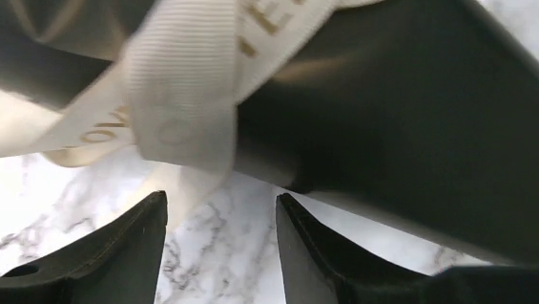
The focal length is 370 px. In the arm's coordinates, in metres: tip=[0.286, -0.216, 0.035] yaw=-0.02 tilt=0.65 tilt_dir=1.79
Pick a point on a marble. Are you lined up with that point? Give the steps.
Marble: at (1, 212)
Going straight down, the gripper lands at: (230, 185)
Gap right in the image ≈ -0.123 m
Gap up in the image ≈ -0.021 m
Image right, in the arm's axes = (cos(yaw), sin(yaw)) = (cos(-0.02), sin(-0.02)) = (1.000, -0.020)
Image up, in the arm's axes = (-sin(yaw), cos(yaw)) = (0.020, 1.000)
Move = gap right × image right + gap up × image up = -0.123 × (1.000, -0.020) + (-0.021) × (0.020, 1.000) = (-0.123, -0.019) m
Target = tip + move = (0.286, -0.216) + (-0.123, -0.019) = (0.163, -0.235) m
Length of the move = √((-0.123)² + (-0.019)²) = 0.124 m
Lined up (within 0.02 m)? 0.124 ≥ 0.02, so no
